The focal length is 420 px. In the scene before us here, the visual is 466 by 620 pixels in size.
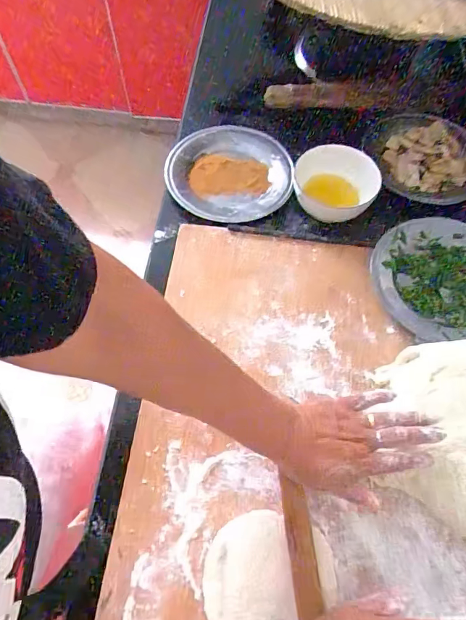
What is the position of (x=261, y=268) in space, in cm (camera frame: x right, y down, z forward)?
(4.0, -5.9, 59.2)

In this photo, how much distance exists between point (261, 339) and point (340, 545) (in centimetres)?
25.4

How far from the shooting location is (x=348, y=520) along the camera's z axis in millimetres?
447

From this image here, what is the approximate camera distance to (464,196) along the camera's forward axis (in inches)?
26.46

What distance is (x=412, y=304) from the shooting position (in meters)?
0.566

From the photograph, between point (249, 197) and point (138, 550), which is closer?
point (138, 550)

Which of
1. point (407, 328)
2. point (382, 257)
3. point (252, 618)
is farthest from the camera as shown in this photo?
point (382, 257)

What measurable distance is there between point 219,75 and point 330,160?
403 mm

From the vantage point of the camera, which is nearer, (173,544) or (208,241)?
(173,544)

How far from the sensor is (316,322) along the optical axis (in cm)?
56.0

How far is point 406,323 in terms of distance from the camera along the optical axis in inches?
21.44

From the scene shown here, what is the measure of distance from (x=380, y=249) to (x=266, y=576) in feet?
1.462

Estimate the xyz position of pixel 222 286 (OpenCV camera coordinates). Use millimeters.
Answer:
(-14, -33, 579)

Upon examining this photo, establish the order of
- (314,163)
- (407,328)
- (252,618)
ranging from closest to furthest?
(252,618)
(407,328)
(314,163)

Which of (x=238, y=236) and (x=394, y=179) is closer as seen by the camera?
(x=238, y=236)

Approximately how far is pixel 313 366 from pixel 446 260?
0.904 feet

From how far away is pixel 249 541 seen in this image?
0.424 m

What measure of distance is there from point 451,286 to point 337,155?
0.862 ft

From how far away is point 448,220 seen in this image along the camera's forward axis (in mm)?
640

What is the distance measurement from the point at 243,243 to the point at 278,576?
425 mm

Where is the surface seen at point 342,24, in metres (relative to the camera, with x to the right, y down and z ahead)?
(0.175, -0.457, 0.681)

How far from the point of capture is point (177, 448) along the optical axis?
477 mm

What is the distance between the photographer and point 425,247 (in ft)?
2.033
